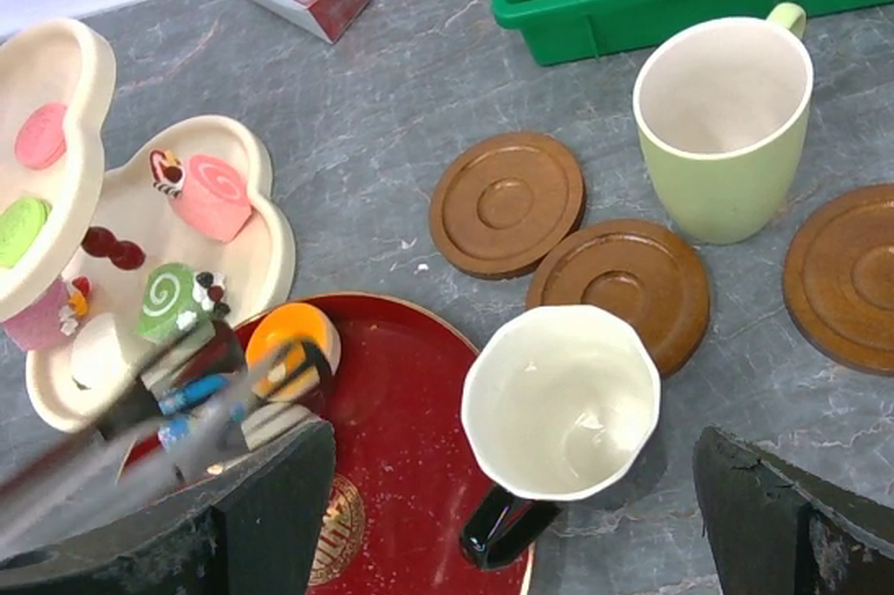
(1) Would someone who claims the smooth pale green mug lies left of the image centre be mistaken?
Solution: yes
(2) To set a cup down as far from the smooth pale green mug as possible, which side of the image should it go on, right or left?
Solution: left
